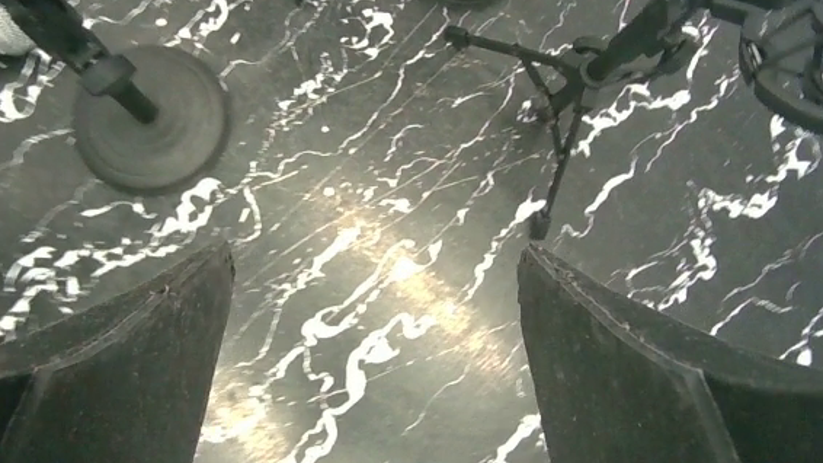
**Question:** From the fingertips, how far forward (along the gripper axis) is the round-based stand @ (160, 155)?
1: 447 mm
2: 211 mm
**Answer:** 2

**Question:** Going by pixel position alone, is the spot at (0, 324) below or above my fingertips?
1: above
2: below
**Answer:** 2

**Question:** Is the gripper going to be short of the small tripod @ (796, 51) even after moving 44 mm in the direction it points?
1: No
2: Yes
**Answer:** 2

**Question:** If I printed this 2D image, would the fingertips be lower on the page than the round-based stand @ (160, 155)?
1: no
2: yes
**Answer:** 2

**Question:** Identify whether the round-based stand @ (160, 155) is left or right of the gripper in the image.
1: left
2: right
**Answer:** 1

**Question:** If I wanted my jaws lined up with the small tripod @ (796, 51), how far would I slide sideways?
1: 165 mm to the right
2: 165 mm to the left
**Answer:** 1

